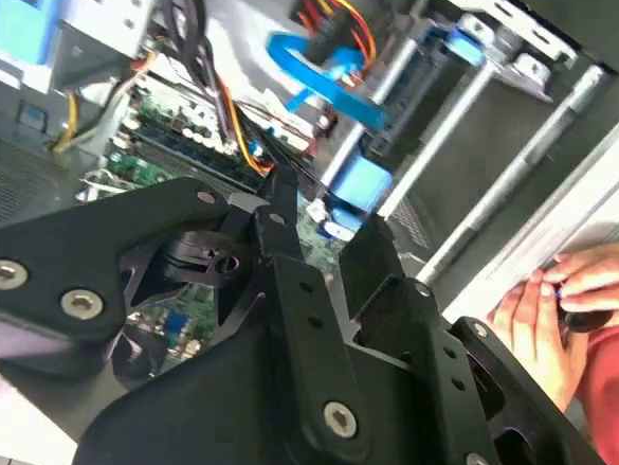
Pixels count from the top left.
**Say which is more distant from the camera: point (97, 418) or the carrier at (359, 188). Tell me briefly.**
My answer is the carrier at (359, 188).

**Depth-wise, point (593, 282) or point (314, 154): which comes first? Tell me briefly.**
Point (314, 154) is closer to the camera.

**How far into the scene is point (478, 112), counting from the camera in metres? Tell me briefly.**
Somewhere near 0.320 metres.

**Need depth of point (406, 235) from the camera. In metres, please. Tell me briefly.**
The depth is 0.285 metres.

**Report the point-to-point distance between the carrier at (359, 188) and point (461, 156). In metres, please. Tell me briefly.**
About 0.122 metres.

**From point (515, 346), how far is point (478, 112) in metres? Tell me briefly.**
approx 0.279 metres

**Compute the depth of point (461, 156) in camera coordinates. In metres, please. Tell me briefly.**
Point (461, 156) sits about 0.317 metres away.

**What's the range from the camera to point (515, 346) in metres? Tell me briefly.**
0.465 metres, roughly.

